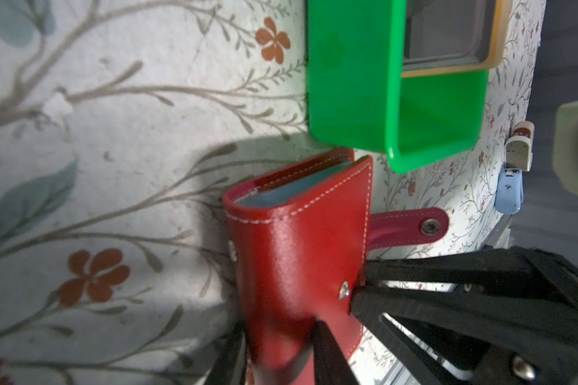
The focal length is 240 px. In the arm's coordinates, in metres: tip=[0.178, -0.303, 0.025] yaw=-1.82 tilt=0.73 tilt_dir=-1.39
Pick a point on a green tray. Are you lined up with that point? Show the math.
Green tray: at (434, 124)
Where the gripper would land if it went straight down: (277, 338)
Error right in the image ~ 0.099 m
Error up in the image ~ 0.080 m
Image right, in the arm's axes = (cos(yaw), sin(yaw)) = (cos(-1.82), sin(-1.82)) = (-0.247, -0.969)
Image up, in the arm's axes = (-sin(yaw), cos(yaw)) = (0.969, -0.247)
Move = error right * image right + error up * image up = 0.099 * (-0.247, -0.969) + 0.080 * (0.969, -0.247) = (0.053, -0.116) m
New position = tip + move = (0.178, -0.303) + (0.053, -0.116) = (0.231, -0.419) m
Length of the move = sqrt(0.053**2 + (-0.116)**2) = 0.128 m
Lined up (within 0.02 m)? 0.128 >= 0.02, so no
